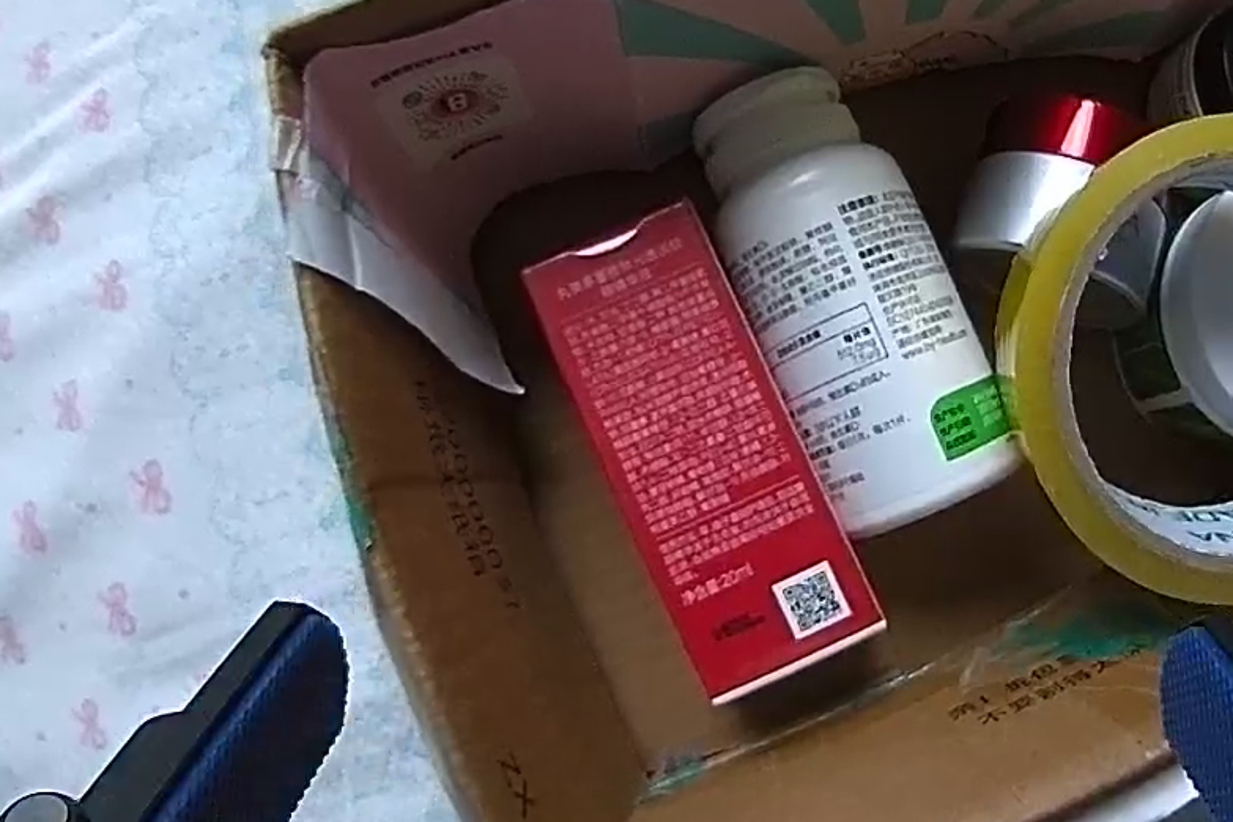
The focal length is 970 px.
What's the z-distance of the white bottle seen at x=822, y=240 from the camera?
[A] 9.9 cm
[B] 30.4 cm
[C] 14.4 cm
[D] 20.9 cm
D
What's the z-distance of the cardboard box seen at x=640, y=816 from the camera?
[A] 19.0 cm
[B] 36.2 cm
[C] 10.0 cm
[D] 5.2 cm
A
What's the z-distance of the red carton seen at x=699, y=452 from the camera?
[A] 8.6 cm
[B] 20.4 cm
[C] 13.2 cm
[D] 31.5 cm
B
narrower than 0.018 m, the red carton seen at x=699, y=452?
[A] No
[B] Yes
A
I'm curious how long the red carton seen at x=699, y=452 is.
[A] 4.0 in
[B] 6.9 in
A
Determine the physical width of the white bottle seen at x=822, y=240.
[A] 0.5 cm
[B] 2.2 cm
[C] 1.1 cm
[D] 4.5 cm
D
